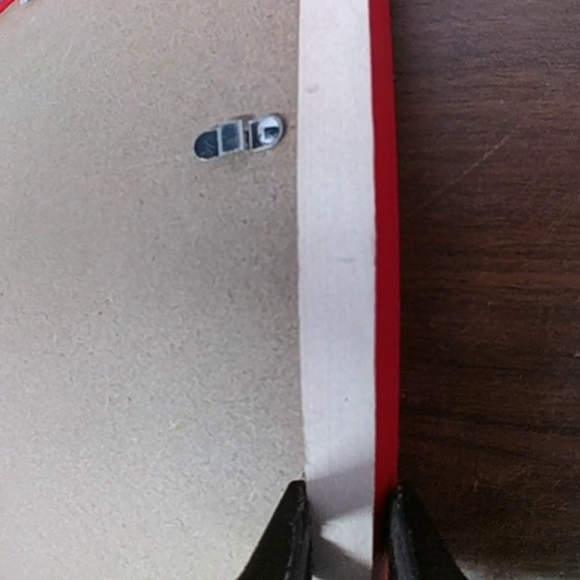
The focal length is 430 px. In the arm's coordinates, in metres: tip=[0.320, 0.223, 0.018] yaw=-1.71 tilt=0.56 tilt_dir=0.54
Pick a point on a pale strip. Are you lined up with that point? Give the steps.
Pale strip: at (334, 151)
Where the gripper would land: (349, 503)
Gap right in the picture ~ 0.002 m
Gap up in the picture ~ 0.079 m
Picture right, in the arm's axes = (cos(yaw), sin(yaw)) = (cos(-1.71), sin(-1.71)) = (-0.139, -0.990)
Picture up, in the arm's axes = (-sin(yaw), cos(yaw)) = (0.990, -0.139)
Move = gap right * picture right + gap up * picture up = 0.002 * (-0.139, -0.990) + 0.079 * (0.990, -0.139) = (0.078, -0.013) m
Target = tip + move = (0.320, 0.223) + (0.078, -0.013) = (0.398, 0.210) m
Distance to move = sqrt(0.078**2 + (-0.013)**2) = 0.079 m
Lined up (within 0.02 m)? 0.079 >= 0.02, so no
